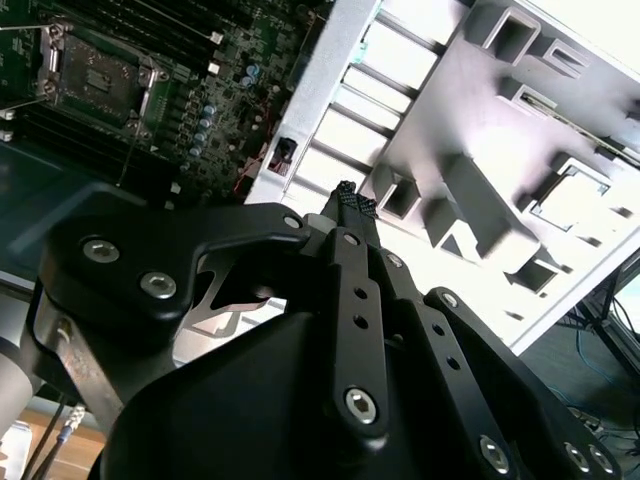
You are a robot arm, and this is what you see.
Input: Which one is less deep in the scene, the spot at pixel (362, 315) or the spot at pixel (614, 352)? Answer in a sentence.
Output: Between the spot at pixel (614, 352) and the spot at pixel (362, 315), the nearer to the camera turns out to be the spot at pixel (362, 315).
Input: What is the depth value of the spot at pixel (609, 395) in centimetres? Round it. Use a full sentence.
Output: The distance from the camera to the spot at pixel (609, 395) comes out to 179 centimeters.
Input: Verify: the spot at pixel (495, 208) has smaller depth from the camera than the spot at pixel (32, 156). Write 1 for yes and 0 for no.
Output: 1
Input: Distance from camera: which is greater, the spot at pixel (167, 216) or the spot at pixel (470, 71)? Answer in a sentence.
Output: Of the spot at pixel (167, 216) and the spot at pixel (470, 71), the camera is farther from the spot at pixel (470, 71).
